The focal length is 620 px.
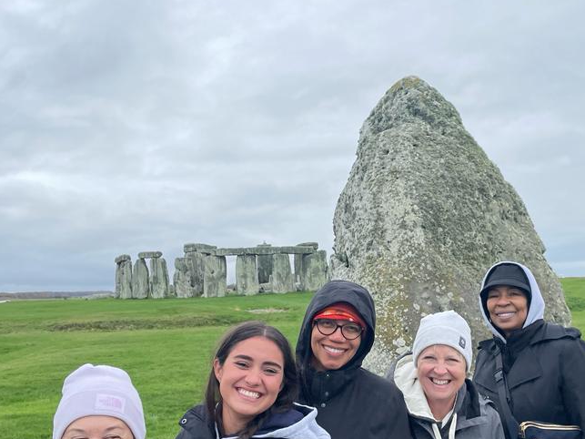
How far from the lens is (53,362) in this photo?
47.5 feet

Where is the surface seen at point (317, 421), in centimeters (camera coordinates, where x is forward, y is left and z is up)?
(268, -11, -89)

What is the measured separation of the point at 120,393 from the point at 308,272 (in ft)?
114

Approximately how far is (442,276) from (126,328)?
18005mm

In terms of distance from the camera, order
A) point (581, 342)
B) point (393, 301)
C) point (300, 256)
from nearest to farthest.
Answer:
point (581, 342) < point (393, 301) < point (300, 256)

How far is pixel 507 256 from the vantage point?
6.13 m

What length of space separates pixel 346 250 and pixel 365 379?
3707 millimetres

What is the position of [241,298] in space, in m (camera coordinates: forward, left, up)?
(32.33, 2.60, -4.11)

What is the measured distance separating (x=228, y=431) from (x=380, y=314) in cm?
315

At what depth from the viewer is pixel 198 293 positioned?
3666cm

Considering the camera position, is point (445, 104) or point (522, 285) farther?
point (445, 104)

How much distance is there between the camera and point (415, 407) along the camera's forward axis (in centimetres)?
295

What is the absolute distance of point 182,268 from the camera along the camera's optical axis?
36438 mm

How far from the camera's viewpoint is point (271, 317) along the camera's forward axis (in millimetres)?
21684

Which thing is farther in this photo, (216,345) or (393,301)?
(393,301)

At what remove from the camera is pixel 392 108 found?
677cm

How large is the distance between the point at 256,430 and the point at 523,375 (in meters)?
1.61

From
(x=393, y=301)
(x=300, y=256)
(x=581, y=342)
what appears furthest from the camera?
(x=300, y=256)

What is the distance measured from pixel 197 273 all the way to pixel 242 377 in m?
34.6

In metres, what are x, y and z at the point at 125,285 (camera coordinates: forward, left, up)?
(39.14, 10.17, -4.11)

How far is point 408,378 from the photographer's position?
309 cm

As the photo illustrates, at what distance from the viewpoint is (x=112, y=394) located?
7.67ft

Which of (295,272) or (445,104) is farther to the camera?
(295,272)
